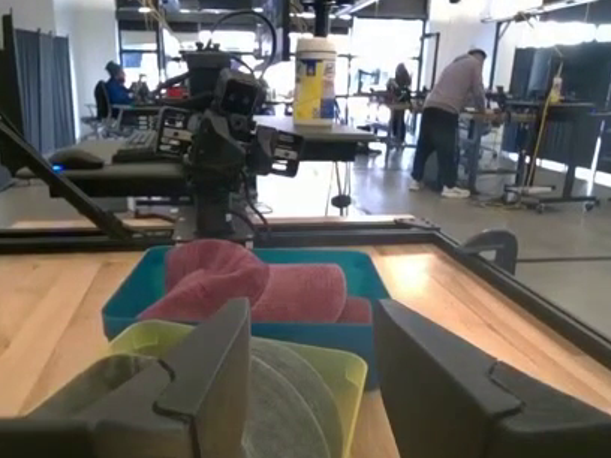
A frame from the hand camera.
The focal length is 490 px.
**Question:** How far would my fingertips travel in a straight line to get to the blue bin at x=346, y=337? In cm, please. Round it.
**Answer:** The fingertips are 29 cm from the blue bin at x=346, y=337.

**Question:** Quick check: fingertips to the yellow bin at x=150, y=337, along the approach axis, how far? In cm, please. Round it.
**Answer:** Around 23 cm forward.

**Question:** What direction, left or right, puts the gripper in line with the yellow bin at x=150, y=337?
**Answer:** Pretty sure it's left.

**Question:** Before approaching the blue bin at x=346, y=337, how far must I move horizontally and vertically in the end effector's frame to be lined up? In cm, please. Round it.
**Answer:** The alignment correction needed for the blue bin at x=346, y=337 in the gripper frame is 5 cm right and 16 cm down.

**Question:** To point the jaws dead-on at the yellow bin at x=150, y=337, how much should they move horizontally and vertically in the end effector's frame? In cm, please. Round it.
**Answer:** To line the gripper up with the yellow bin at x=150, y=337 in its own frame, it should move 10 cm left and 15 cm down.

